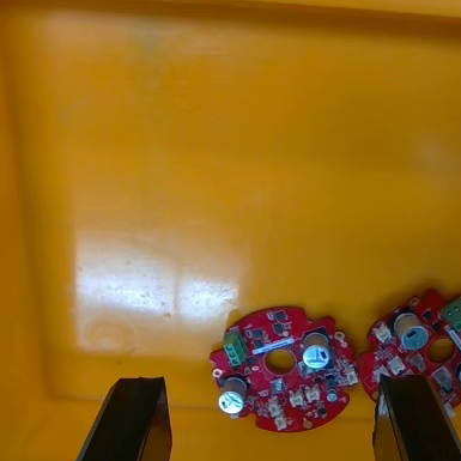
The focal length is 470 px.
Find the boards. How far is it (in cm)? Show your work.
Pixel: (285, 380)
Endpoints: (216, 384), (353, 354)
Span in pixels = sqrt((353 - 216)^2 + (384 - 354)^2) = 140 px
Actual span: about 9.1 cm
Distance = focal length * actual span / span in pixels = 470 * 9.1 / 140 = 30.6 cm
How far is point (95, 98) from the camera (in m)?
0.250
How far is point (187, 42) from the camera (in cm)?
23.9
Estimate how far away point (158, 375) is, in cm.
31.8
